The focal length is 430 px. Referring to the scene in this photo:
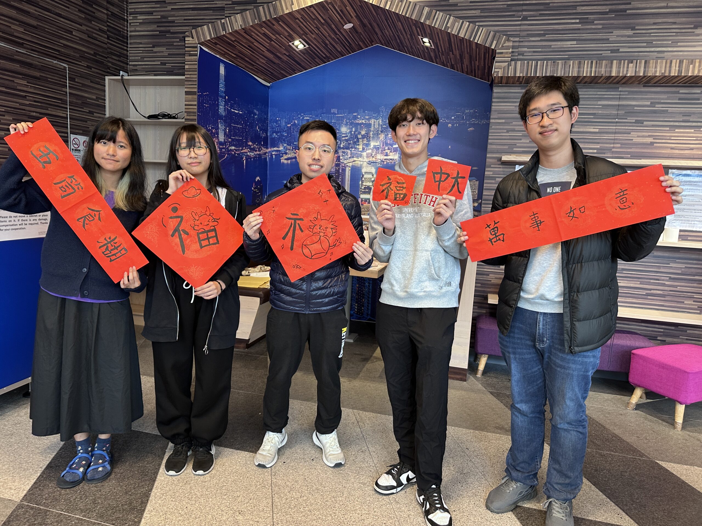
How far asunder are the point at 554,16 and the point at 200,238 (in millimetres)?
3058

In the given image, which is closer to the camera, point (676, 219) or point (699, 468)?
point (699, 468)

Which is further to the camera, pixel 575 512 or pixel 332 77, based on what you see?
pixel 332 77

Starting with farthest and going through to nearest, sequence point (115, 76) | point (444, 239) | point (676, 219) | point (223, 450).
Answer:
point (115, 76), point (676, 219), point (223, 450), point (444, 239)

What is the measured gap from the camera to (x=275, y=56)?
12.6 feet

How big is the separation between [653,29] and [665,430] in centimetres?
271

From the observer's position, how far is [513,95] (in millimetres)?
3246

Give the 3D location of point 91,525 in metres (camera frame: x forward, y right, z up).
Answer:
(1.56, -0.93, -0.94)

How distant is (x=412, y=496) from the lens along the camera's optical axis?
1802 millimetres

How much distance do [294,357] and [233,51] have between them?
2.80m

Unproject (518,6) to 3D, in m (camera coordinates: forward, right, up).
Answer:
(3.23, 1.25, 1.91)

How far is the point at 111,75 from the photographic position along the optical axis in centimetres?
396

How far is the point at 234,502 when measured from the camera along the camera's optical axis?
5.59 ft

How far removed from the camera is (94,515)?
5.28ft

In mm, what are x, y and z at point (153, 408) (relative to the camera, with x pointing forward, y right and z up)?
(2459, -1122, -826)

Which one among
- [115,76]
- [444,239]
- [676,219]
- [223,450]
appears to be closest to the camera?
[444,239]

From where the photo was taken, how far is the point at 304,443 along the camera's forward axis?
2168 mm

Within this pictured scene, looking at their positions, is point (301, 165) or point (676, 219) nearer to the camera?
point (301, 165)

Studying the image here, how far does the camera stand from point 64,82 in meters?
3.50

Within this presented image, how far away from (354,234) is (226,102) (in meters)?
2.60

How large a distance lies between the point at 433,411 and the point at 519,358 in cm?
39

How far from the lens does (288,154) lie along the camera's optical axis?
4570mm

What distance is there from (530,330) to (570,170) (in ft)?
1.96
